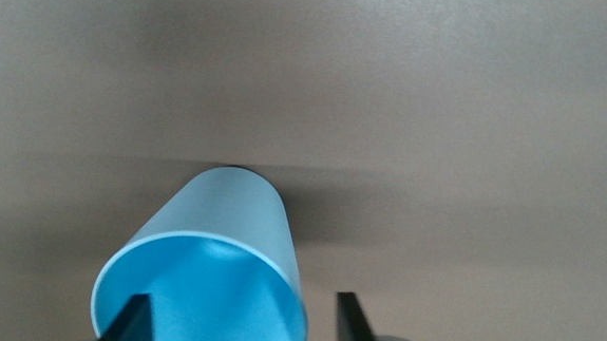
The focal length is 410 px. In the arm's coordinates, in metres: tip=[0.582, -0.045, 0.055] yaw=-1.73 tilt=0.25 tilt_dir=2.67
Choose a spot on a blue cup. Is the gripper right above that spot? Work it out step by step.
Blue cup: at (213, 261)
Spot straight below the gripper: (259, 228)
Offset right in the image ≈ -0.025 m
Offset up in the image ≈ -0.017 m
Image right, in the arm's axes = (cos(yaw), sin(yaw)) = (cos(-1.73), sin(-1.73)) = (-0.159, -0.987)
Image up, in the arm's axes = (-sin(yaw), cos(yaw)) = (0.987, -0.159)
Move = offset right · image right + offset up · image up = -0.025 · (-0.159, -0.987) + (-0.017) · (0.987, -0.159) = (-0.013, 0.027) m
Goal = tip + move = (0.582, -0.045) + (-0.013, 0.027) = (0.569, -0.018) m
Length of the move = √((-0.013)² + 0.027²) = 0.030 m
Lined up (within 0.02 m)? 0.030 ≥ 0.02, so no
